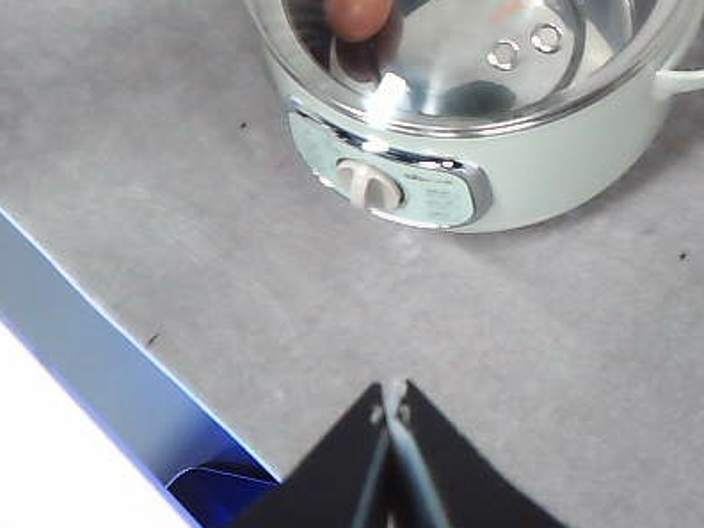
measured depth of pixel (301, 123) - 43cm
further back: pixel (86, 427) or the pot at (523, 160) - pixel (86, 427)
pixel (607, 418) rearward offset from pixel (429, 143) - 6cm
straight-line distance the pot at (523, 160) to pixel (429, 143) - 5cm
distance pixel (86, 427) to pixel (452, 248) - 24cm
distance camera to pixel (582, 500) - 43cm
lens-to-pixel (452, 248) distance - 50cm
